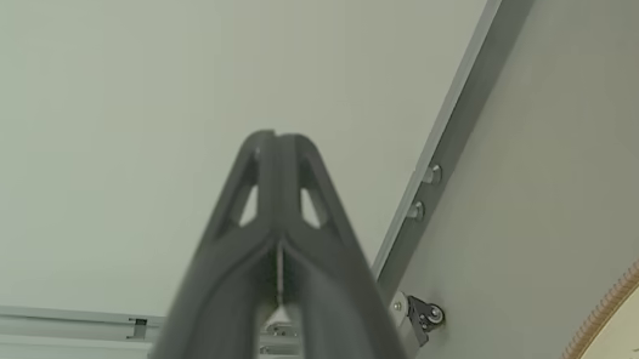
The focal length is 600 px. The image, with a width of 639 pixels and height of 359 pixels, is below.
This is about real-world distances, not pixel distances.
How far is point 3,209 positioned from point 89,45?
1.096 feet

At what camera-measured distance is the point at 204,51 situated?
0.801 m

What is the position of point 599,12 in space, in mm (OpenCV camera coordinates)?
(333, -200, 726)

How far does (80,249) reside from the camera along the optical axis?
3.256 ft

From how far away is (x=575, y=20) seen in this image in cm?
76.6

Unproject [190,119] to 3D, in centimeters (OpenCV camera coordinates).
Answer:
(-19.3, -8.8, 86.7)

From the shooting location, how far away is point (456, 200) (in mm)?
1020

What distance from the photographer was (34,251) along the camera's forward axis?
38.59 inches

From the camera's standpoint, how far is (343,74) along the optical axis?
860 millimetres

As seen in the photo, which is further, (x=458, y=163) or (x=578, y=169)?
(x=458, y=163)

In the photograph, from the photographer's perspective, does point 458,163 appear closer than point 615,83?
No

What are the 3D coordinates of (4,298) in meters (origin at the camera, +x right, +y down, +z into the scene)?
(-0.560, 0.215, 1.038)

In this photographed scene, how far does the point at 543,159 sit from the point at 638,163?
156 mm

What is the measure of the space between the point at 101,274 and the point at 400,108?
0.585 metres

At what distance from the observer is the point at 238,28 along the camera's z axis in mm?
788

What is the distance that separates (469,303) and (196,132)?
48.8cm

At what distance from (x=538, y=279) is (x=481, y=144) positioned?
0.232 meters

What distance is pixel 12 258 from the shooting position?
0.983 metres

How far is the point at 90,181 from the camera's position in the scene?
0.908 m

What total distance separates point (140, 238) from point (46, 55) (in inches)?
14.17
